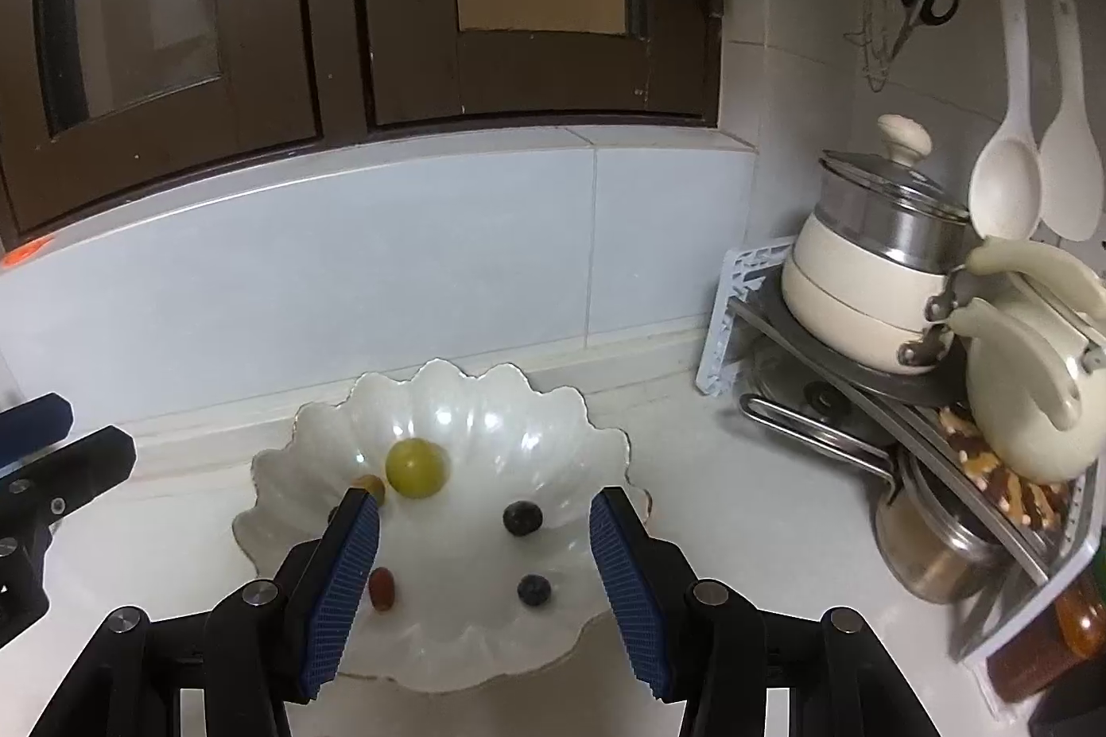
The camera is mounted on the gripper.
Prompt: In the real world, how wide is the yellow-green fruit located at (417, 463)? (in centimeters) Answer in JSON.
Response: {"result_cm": 4.8}

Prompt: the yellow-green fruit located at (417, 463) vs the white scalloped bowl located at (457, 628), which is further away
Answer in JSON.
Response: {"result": "yellow-green fruit"}

